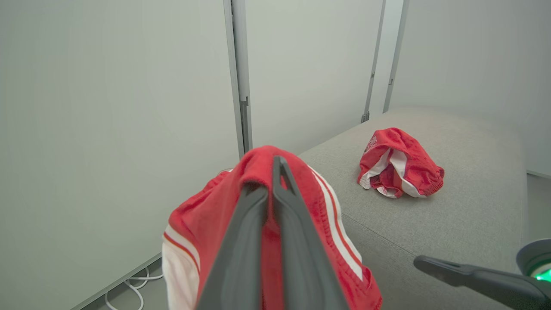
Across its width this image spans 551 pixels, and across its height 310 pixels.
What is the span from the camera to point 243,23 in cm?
64.4

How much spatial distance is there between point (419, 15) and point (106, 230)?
1.629 meters

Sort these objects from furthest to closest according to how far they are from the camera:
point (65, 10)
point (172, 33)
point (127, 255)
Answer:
point (127, 255) → point (172, 33) → point (65, 10)

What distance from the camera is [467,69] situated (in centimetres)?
101.0

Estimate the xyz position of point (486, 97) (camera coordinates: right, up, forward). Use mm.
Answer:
(1035, 256, 988)

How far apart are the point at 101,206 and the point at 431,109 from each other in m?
1.434

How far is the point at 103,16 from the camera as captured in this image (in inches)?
16.05

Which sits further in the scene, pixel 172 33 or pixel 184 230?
pixel 172 33

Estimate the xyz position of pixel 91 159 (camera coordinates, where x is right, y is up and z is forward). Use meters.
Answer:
(-0.422, -0.025, 0.463)

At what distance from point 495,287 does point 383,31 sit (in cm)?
147.8

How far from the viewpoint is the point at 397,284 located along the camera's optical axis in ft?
1.182

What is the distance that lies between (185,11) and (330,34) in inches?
26.63

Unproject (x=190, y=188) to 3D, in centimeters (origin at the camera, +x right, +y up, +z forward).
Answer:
(-27.9, -12.9, 68.0)

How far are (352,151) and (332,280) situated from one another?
0.617 m

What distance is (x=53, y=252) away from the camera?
44.9 centimetres

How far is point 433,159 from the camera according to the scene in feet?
1.867

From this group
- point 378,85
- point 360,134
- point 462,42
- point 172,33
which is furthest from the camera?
point 378,85

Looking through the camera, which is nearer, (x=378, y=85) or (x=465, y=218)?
(x=465, y=218)

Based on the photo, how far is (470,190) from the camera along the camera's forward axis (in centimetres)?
45.1

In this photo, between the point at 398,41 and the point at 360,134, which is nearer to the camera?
the point at 360,134

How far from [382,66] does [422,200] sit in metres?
1.174

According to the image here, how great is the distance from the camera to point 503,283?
0.376 feet

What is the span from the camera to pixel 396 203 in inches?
16.97
